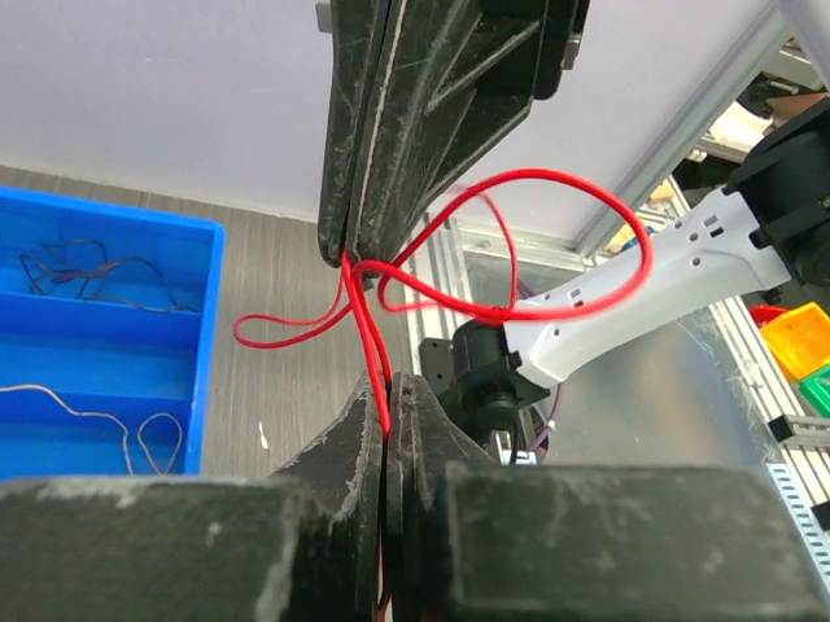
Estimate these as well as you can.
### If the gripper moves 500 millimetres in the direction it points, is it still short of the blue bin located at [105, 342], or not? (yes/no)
No

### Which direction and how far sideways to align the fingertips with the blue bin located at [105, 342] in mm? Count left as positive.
264

